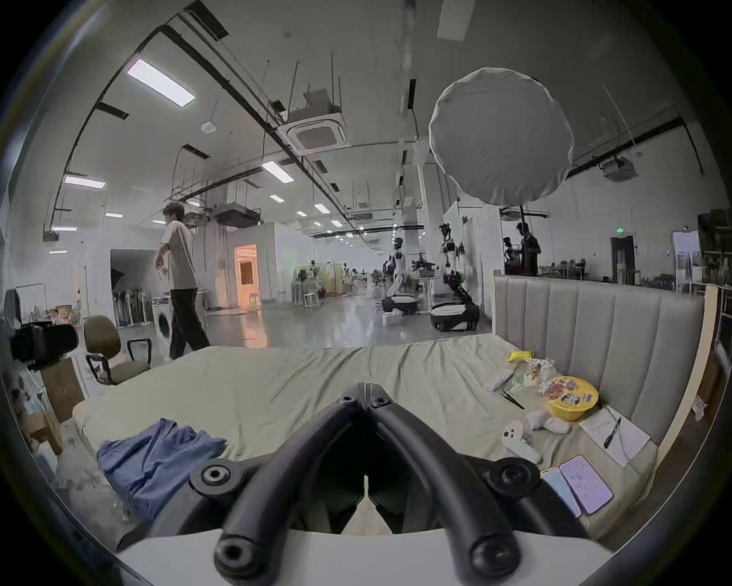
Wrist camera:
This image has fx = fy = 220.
In this image, the depth of pixel x=257, y=230 is roughly 7.1 m.
In this image, the depth of pixel x=487, y=162 is roughly 1.0 m.
In this image, the depth of pixel x=315, y=253 is roughly 7.7 m.
In this image, the depth of pixel x=397, y=250 is roughly 4.3 m.
In this image, the depth of pixel x=426, y=222 is roughly 5.9 m.
In this image, the depth of pixel x=529, y=354 is roughly 0.7 m.
The camera depth at pixel x=535, y=242 is 3.2 m.
Between pixel x=535, y=242 and pixel x=487, y=162, the distance is 3.4 m.
